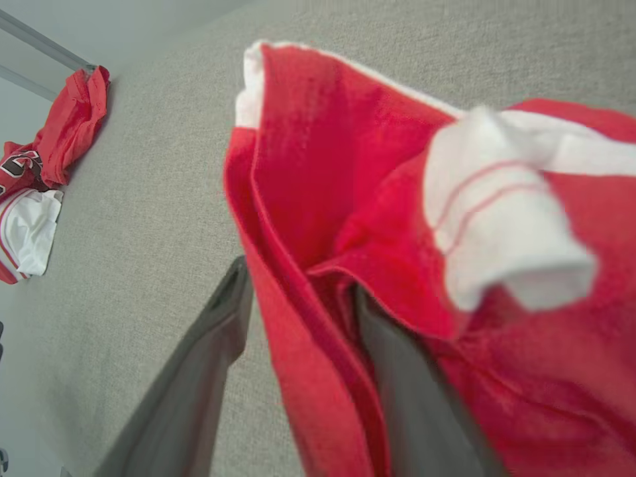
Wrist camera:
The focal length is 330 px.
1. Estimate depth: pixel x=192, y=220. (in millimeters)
228 mm
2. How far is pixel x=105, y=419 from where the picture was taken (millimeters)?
229 mm
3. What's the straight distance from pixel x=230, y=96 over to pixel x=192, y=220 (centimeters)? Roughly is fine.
10 cm
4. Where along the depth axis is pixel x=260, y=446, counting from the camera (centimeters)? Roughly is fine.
17 cm
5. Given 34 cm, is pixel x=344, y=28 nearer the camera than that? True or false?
true
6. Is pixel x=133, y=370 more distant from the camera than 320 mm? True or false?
false
